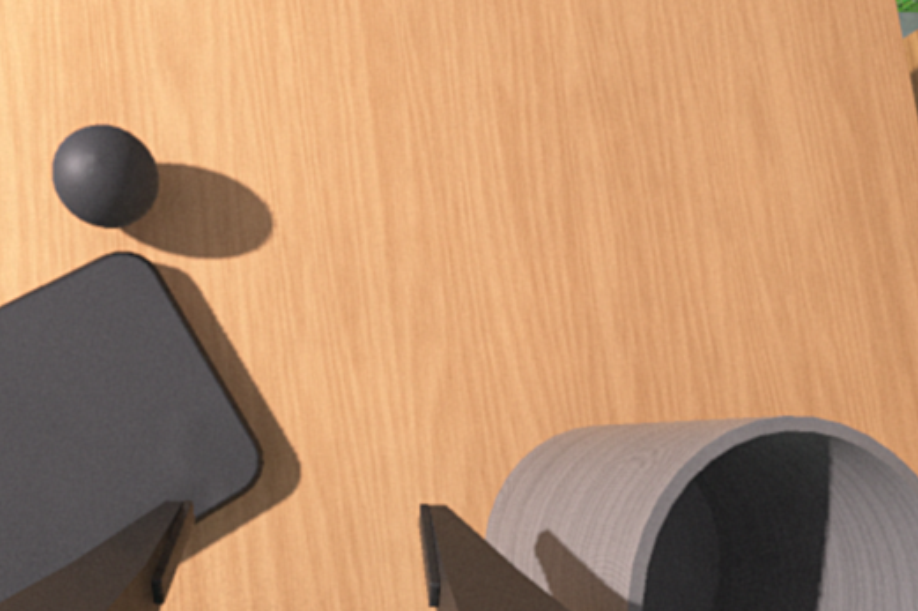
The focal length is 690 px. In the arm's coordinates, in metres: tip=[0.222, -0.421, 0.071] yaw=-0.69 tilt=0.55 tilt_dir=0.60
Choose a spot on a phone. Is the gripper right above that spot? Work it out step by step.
Phone: at (2, 467)
Spot straight below the gripper: (290, 494)
Error right in the image ~ -0.072 m
Error up in the image ~ 0.008 m
Image right, in the arm's axes = (cos(yaw), sin(yaw)) = (cos(-0.69), sin(-0.69)) = (0.771, -0.637)
Image up, in the arm's axes = (-sin(yaw), cos(yaw)) = (0.637, 0.771)
Move = error right * image right + error up * image up = -0.072 * (0.771, -0.637) + 0.008 * (0.637, 0.771) = (-0.050, 0.052) m
Target = tip + move = (0.222, -0.421) + (-0.050, 0.052) = (0.172, -0.369) m
Length of the move = sqrt((-0.050)**2 + 0.052**2) = 0.072 m
Lined up (within 0.02 m)? 0.072 >= 0.02, so no
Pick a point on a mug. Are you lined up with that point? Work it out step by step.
Mug: at (746, 588)
Spot straight below the gripper: (290, 494)
Error right in the image ~ 0.131 m
Error up in the image ~ -0.025 m
Image right, in the arm's axes = (cos(yaw), sin(yaw)) = (cos(-0.69), sin(-0.69)) = (0.771, -0.637)
Image up, in the arm's axes = (-sin(yaw), cos(yaw)) = (0.637, 0.771)
Move = error right * image right + error up * image up = 0.131 * (0.771, -0.637) + (-0.025) * (0.637, 0.771) = (0.085, -0.103) m
Target = tip + move = (0.222, -0.421) + (0.085, -0.103) = (0.307, -0.524) m
Length of the move = sqrt(0.085**2 + (-0.103)**2) = 0.134 m
Lined up (within 0.02 m)? 0.134 >= 0.02, so no
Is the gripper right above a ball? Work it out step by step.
Ball: at (104, 176)
Spot straight below the gripper: (290, 494)
Error right in the image ~ -0.049 m
Error up in the image ~ 0.080 m
Image right, in the arm's axes = (cos(yaw), sin(yaw)) = (cos(-0.69), sin(-0.69)) = (0.771, -0.637)
Image up, in the arm's axes = (-sin(yaw), cos(yaw)) = (0.637, 0.771)
Move = error right * image right + error up * image up = -0.049 * (0.771, -0.637) + 0.080 * (0.637, 0.771) = (0.013, 0.093) m
Target = tip + move = (0.222, -0.421) + (0.013, 0.093) = (0.235, -0.328) m
Length of the move = sqrt(0.013**2 + 0.093**2) = 0.094 m
Lined up (within 0.02 m)? 0.094 >= 0.02, so no
